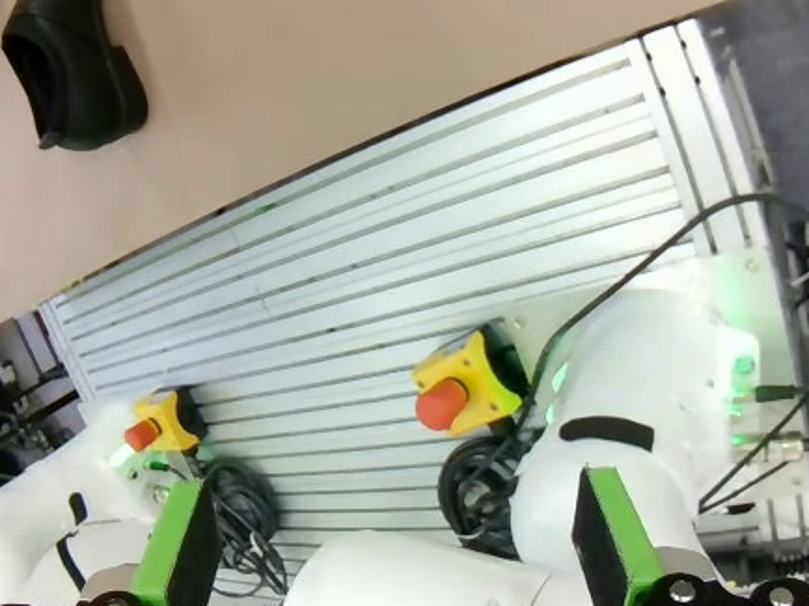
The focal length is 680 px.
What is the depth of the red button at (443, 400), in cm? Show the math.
Actual size ≈ 4.8 cm
Endpoints: (422, 422), (460, 384)
Size in pixels = √((460 - 422)² + (422 - 384)²) = 54 px
Depth = focal length × actual size / size in pixels = 680 × 4.8 / 54 = 60.4 cm
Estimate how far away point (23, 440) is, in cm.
312.9
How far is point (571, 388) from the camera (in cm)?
47.4
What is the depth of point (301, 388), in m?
0.80
